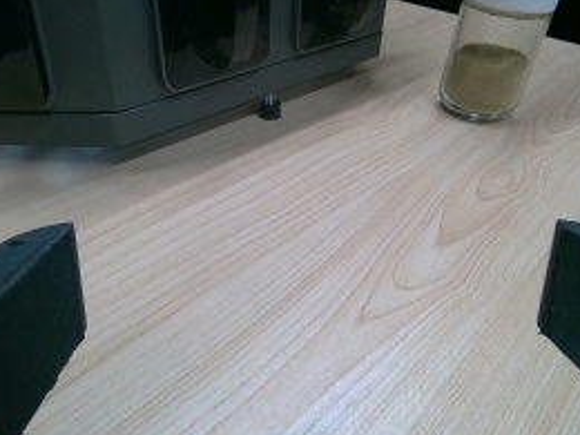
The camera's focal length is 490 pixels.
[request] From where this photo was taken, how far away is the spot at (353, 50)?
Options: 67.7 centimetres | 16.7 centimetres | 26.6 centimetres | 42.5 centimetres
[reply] 42.5 centimetres
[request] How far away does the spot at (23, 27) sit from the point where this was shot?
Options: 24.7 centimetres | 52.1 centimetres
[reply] 24.7 centimetres
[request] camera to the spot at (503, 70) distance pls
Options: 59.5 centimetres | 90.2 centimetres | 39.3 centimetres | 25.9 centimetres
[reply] 39.3 centimetres
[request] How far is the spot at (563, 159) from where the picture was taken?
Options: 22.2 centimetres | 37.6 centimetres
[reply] 37.6 centimetres
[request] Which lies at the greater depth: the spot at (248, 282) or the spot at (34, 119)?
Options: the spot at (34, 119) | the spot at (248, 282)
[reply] the spot at (34, 119)
